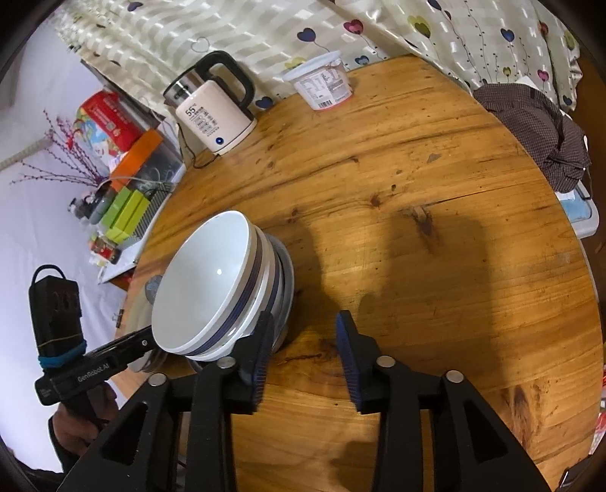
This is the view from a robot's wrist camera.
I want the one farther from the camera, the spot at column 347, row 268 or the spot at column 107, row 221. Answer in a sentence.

Of the spot at column 347, row 268 and the spot at column 107, row 221, the one with the larger depth is the spot at column 107, row 221.

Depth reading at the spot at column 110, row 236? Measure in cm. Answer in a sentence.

The estimated depth of the spot at column 110, row 236 from the camera is 66.6 cm.

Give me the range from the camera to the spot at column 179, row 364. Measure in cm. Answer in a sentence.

The camera sees the spot at column 179, row 364 at a depth of 23.1 cm.

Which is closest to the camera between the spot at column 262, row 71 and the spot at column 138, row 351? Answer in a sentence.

Comparing the spot at column 262, row 71 with the spot at column 138, row 351, the nearer to the camera is the spot at column 138, row 351.

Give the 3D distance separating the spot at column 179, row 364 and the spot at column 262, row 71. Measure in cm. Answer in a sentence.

The vector from the spot at column 179, row 364 to the spot at column 262, row 71 has a length of 65.5 cm.

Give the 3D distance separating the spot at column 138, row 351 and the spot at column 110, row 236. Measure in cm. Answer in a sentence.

A straight line from the spot at column 138, row 351 to the spot at column 110, row 236 would be 80.4 cm long.

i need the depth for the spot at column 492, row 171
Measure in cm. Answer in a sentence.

The camera is separated from the spot at column 492, row 171 by 14.2 cm.

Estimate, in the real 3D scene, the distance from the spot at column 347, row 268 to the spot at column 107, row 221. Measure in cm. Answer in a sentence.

Taking depth into account, the spot at column 347, row 268 and the spot at column 107, row 221 are 79.4 cm apart.

